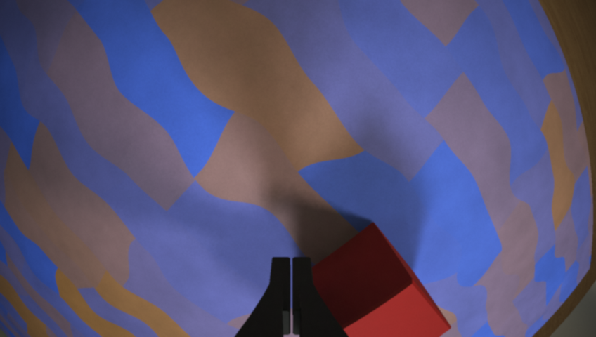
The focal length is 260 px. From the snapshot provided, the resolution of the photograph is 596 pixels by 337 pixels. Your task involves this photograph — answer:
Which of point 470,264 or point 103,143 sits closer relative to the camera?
point 103,143

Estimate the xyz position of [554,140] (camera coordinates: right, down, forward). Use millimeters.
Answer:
(189, -20, 124)

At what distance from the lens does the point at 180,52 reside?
103 mm

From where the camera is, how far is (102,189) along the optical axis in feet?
0.385

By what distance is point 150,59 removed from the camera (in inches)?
4.02

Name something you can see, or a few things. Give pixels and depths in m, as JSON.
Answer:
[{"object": "cube", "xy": [376, 291], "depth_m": 0.089}]

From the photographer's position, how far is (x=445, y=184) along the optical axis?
12.6cm

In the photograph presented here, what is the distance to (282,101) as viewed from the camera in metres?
0.111

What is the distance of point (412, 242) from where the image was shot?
0.134 metres

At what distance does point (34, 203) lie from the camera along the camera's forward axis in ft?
0.383

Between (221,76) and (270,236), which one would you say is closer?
(221,76)

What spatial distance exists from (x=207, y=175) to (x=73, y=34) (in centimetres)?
11.8

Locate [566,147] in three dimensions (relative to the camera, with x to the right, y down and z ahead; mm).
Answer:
(214, -16, 126)

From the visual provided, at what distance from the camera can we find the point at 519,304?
16.8 centimetres

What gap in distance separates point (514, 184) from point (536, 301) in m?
0.188

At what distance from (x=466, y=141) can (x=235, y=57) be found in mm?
125

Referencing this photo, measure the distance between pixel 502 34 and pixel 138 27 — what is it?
19.9cm

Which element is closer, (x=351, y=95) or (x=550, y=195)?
(x=351, y=95)
